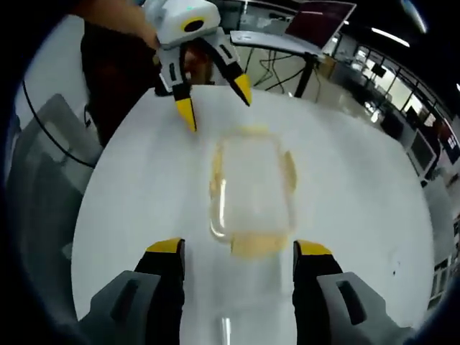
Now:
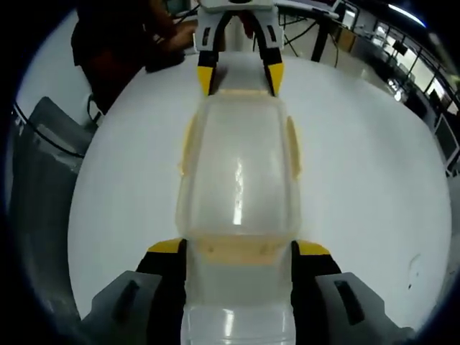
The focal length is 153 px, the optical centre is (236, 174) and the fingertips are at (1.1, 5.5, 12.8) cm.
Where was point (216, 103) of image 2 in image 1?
[227, 137]
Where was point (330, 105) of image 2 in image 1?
[311, 136]
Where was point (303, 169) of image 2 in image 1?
[296, 187]
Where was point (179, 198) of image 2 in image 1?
[208, 208]
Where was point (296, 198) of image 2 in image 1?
[294, 206]
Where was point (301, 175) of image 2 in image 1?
[295, 190]
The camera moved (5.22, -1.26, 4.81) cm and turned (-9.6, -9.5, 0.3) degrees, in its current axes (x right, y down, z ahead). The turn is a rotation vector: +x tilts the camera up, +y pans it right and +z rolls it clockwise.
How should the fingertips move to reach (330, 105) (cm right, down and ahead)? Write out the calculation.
Same point in image 1: (311, 136)
Lens distortion: too large to triangulate
Depth by eye ≈ 18.9 cm
Right of the camera ≈ 14.8 cm
Down from the camera ≈ -11.0 cm
From the fingertips = (right, down, depth) - fingertips = (14.8, -11.0, 18.9) - (1.1, 5.5, 12.8) = (13.7, -16.5, 6.1) cm
Would closing now pinch that exact spot? no
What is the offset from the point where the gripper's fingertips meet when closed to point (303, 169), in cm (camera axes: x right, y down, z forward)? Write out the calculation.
Same point in image 1: (296, 187)
Lens distortion: small
Corrected for the turn = (296, 187) rotated by (9.6, 9.5, -0.3) degrees = (328, 161)
Disparity in x = 328 - 303 = 25 px
Pixels from centre = 328 - 236 = 92 px
Depth = (focal length * move right - pixels from centre * move ahead) / disparity = (153 * 5.22 - 92 * 4.81) / 25 = (798.66 - 442.52) / 25 = 356.14 / 25 = 14.2 cm
Right of the camera ≈ 6.7 cm
Down from the camera ≈ -0.5 cm
From the fingertips = (right, down, depth) - fingertips = (6.7, -0.5, 14.2) - (1.1, 5.5, 12.8) = (5.6, -6.0, 1.4) cm
Would closing now pinch that exact spot? no
